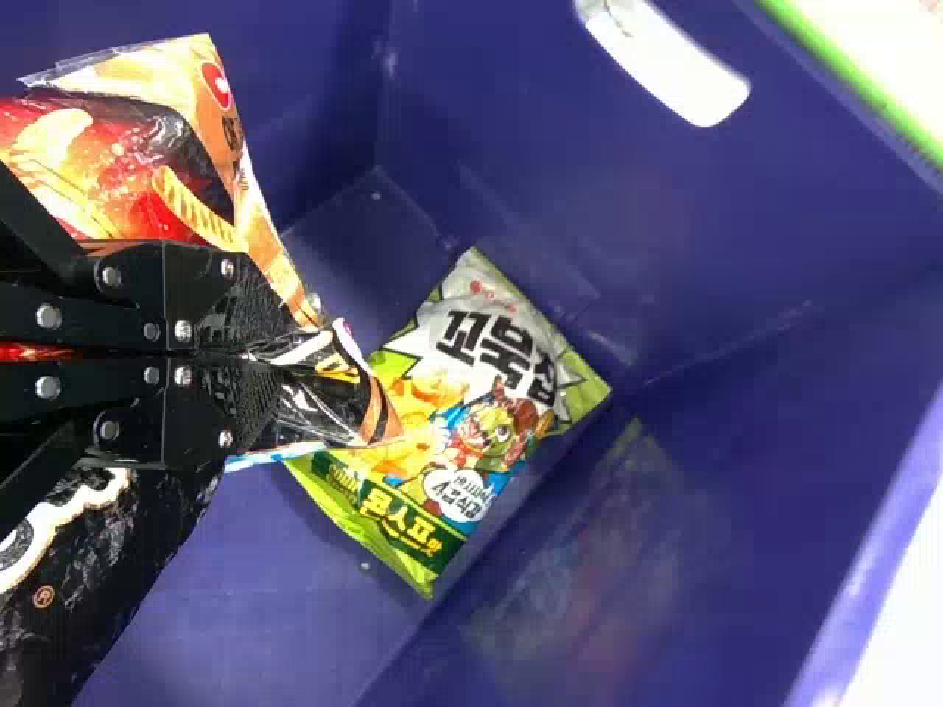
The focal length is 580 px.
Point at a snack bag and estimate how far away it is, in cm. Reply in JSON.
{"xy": [479, 374], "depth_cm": 39.1}
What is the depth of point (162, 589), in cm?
35.1
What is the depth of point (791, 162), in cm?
23.7
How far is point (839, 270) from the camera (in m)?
0.256
